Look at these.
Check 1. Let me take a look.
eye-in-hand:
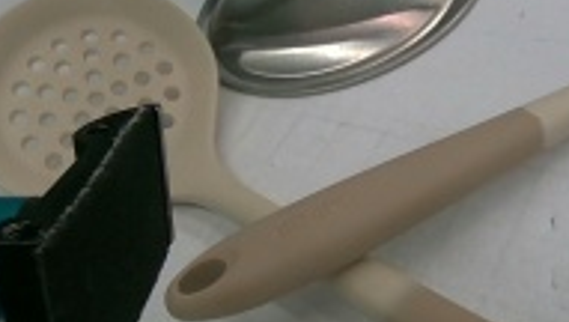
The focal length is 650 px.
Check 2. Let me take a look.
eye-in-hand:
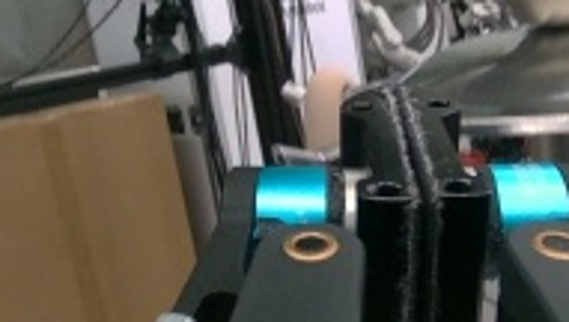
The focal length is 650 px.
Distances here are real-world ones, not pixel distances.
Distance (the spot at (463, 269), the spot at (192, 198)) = 212.6cm.
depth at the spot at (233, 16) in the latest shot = 143.4cm.
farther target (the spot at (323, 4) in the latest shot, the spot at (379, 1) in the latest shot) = The spot at (379, 1) in the latest shot.
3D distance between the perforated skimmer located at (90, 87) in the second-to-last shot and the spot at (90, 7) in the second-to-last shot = 3.8cm.
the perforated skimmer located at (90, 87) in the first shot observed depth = 27.7cm.
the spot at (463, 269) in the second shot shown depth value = 8.4cm.
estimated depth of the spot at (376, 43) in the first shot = 26.3cm.
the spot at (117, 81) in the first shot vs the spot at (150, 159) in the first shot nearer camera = The spot at (150, 159) in the first shot.
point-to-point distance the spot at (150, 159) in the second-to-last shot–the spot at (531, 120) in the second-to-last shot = 13.0cm.
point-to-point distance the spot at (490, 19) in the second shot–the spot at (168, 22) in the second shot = 218.4cm.
